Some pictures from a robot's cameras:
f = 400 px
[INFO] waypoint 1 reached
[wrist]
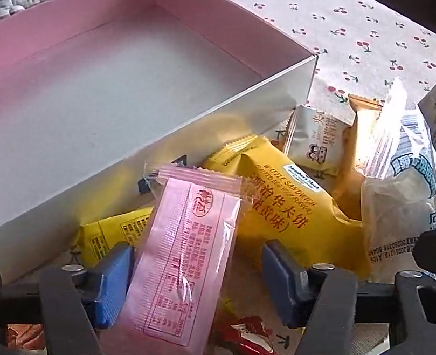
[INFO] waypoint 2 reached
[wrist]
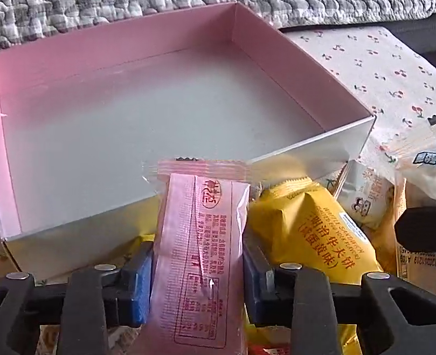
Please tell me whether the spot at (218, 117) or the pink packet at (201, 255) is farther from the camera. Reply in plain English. The spot at (218, 117) sits farther back.
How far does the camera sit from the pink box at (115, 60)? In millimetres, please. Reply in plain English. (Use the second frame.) The depth is 358mm.
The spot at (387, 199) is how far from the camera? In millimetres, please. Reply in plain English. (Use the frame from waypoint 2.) It's 266mm away.
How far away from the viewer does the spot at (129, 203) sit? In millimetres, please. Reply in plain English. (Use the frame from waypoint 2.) That's 205mm.
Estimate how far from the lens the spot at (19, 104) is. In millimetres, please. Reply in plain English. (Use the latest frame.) I'd estimate 315mm.
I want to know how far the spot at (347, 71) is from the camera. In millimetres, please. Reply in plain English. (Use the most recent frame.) Roughly 396mm from the viewpoint.
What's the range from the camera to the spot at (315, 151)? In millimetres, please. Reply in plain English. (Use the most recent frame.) The camera is 258mm from the spot at (315, 151).
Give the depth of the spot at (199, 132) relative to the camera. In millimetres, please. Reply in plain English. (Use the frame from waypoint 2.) Somewhere near 314mm.
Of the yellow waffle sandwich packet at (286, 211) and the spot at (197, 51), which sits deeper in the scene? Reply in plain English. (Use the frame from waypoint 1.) I think the spot at (197, 51).
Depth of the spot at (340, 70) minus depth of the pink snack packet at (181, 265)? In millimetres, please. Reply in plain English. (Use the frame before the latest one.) It's 174mm deeper.
